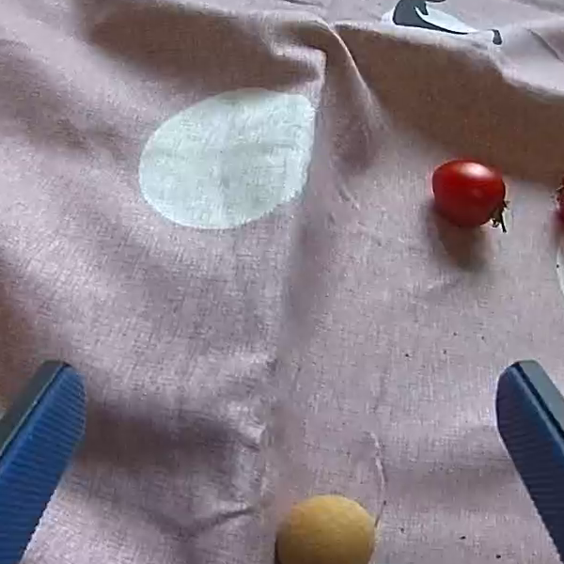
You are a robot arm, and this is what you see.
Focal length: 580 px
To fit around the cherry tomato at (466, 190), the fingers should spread 1.2 inches.
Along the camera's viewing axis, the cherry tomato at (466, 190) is 8.7 inches out.
